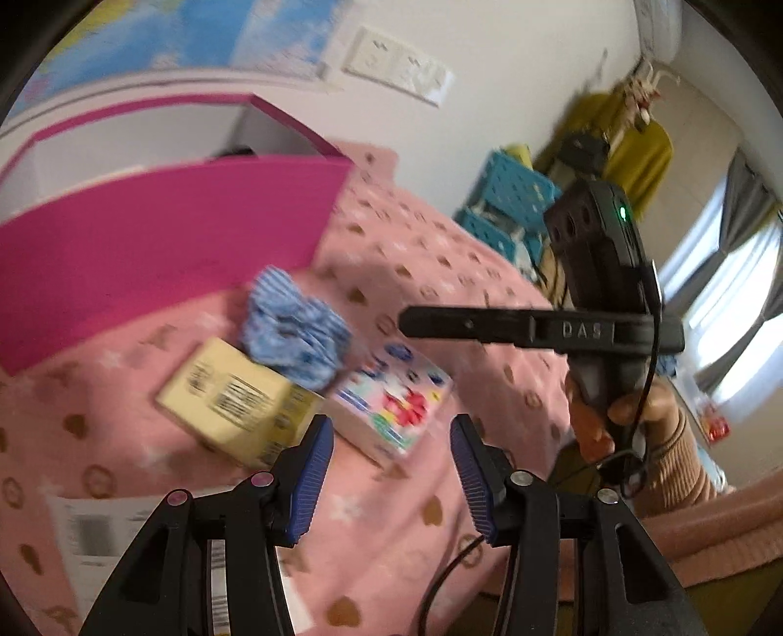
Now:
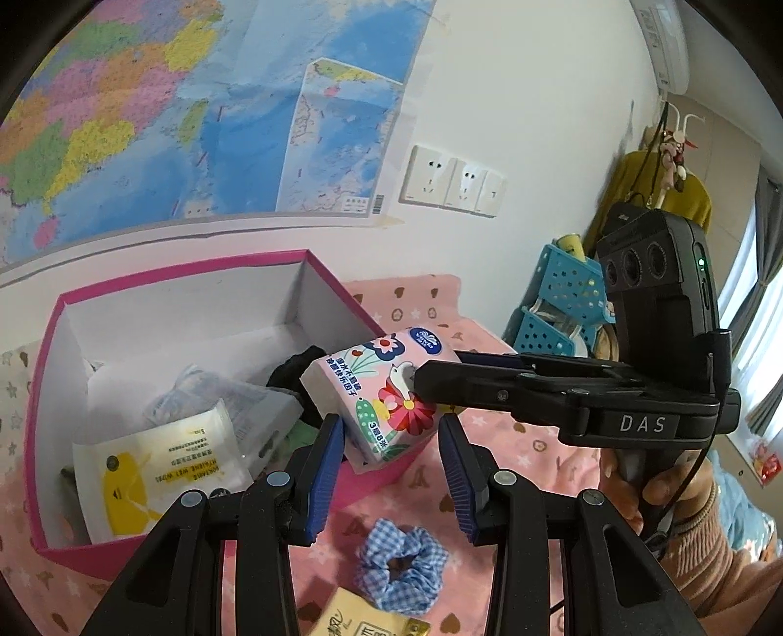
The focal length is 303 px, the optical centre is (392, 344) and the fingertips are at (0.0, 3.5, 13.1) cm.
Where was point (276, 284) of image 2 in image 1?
[221, 122]
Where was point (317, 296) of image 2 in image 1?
[258, 131]
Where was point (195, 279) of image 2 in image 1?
[150, 113]
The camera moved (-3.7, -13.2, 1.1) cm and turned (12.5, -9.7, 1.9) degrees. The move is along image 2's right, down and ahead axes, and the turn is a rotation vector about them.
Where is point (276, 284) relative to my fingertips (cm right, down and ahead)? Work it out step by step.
In image 1: (221, 122)
Lens distortion: too large to triangulate
Depth by eye ≈ 32.4 cm
Right of the camera ≈ -13.3 cm
Down from the camera ≈ -6.8 cm
Offset = (right, down, depth) − fingertips = (-13.3, -6.8, 32.4) − (0.0, 3.5, 13.1) = (-13.3, -10.3, 19.3) cm
Is that point where the fingertips would close? no
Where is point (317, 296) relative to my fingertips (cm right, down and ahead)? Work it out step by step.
In image 1: (258, 131)
Lens distortion: too large to triangulate
Depth by eye ≈ 31.9 cm
Right of the camera ≈ -8.1 cm
Down from the camera ≈ -5.2 cm
Offset = (right, down, depth) − fingertips = (-8.1, -5.2, 31.9) − (0.0, 3.5, 13.1) = (-8.1, -8.7, 18.8) cm
Is that point where the fingertips would close? no
